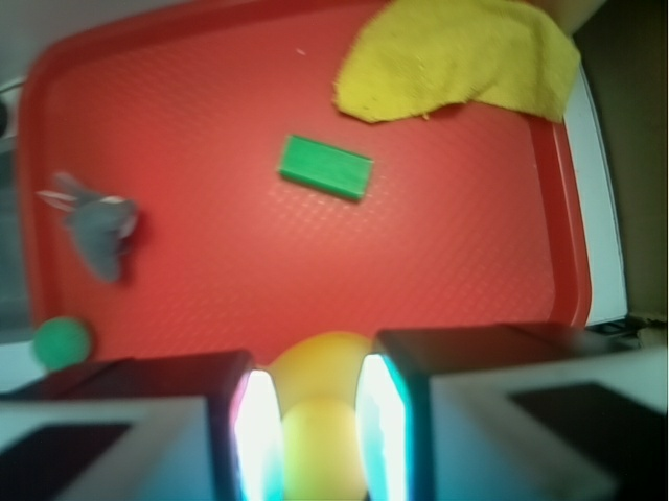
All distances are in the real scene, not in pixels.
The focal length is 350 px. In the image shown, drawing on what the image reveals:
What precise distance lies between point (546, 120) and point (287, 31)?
0.20m

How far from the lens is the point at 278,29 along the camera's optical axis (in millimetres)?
250

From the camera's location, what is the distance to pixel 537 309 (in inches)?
9.47

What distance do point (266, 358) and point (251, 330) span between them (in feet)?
0.07

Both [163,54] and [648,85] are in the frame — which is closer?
[648,85]

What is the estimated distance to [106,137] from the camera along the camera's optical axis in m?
0.26

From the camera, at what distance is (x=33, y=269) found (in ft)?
0.82

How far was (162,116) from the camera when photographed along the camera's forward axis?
25.4 centimetres

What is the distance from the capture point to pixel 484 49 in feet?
0.72

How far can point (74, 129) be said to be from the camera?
0.847 ft

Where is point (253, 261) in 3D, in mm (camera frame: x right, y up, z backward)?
(-46, -4, -249)

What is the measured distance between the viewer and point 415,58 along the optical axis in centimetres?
22.6

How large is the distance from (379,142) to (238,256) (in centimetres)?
13.0

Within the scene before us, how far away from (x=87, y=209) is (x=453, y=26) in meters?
0.27

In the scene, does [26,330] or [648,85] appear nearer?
[648,85]

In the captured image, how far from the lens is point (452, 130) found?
0.24 m

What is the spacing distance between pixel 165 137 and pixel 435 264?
0.22 meters

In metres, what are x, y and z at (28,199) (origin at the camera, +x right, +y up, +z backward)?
(-0.225, 0.043, -0.252)

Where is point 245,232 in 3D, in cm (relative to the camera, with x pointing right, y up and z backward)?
(-5.2, 1.7, -25.0)

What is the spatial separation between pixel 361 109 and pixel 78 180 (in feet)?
0.72
